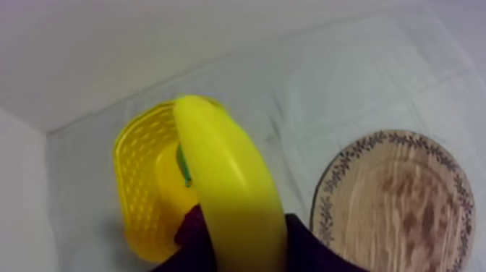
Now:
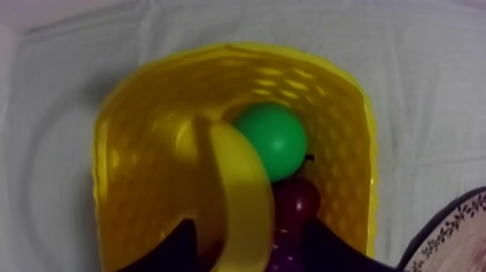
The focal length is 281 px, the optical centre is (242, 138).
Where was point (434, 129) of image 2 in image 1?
[307, 115]
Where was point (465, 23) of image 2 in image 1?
[317, 43]
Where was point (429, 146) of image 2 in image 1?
[307, 126]
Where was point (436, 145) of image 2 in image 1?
[312, 124]
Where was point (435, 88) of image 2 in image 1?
[301, 92]
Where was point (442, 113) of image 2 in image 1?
[311, 104]
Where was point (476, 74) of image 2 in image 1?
[333, 71]
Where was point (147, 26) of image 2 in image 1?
[127, 111]
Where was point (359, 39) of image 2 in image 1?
[242, 83]
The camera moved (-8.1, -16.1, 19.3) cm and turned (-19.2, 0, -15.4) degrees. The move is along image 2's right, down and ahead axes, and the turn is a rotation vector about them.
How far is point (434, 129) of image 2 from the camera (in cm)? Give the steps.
In image 1: (307, 115)
Lens distortion: too large to triangulate
Estimated depth ≈ 27.9 cm
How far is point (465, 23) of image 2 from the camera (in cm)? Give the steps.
In image 1: (317, 43)
Lens distortion: too large to triangulate
Estimated depth ≈ 27.3 cm
